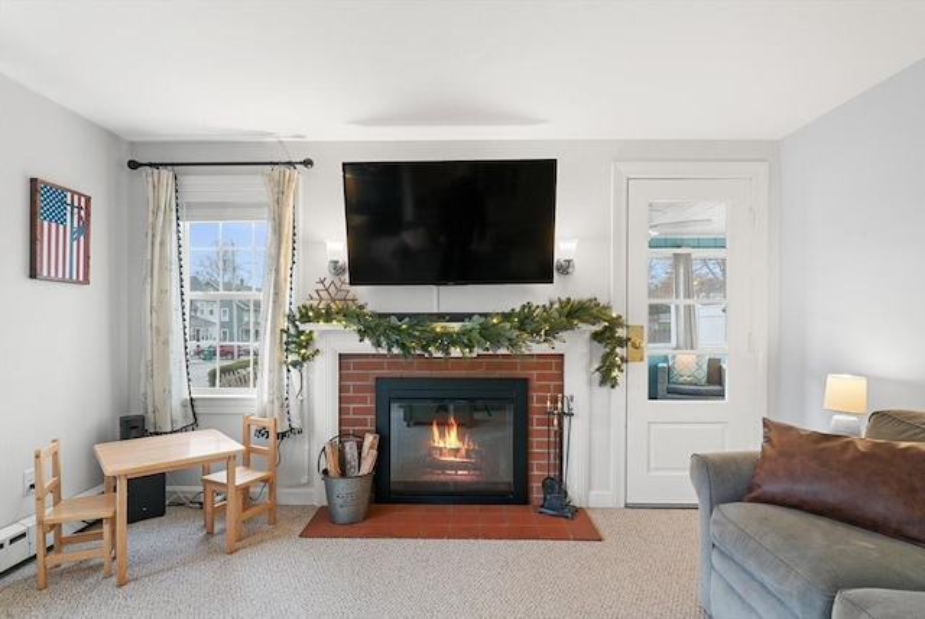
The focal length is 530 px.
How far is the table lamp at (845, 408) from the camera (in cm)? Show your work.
Endpoints: (845, 374), (845, 435)
Actual size ≈ 30.2 cm
Size in the image = 435 - 374 = 61 px
Distance from the camera = focal length · actual size / size in the image = 530 · 30.2 / 61 = 262.4 cm
